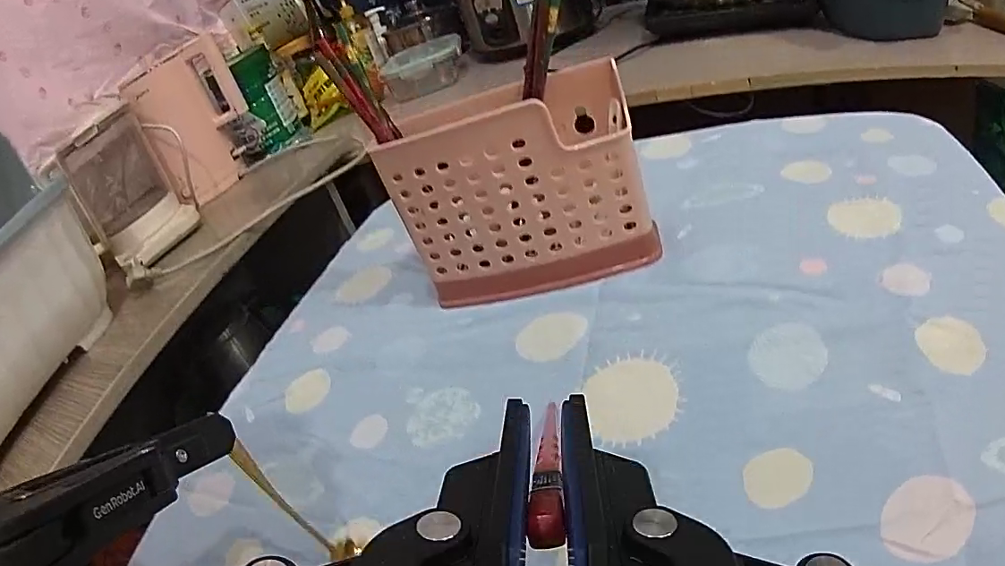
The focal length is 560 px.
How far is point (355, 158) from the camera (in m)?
0.716
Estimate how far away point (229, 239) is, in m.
0.567
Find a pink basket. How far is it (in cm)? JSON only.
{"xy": [516, 198], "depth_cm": 39.0}
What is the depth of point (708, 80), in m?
0.627
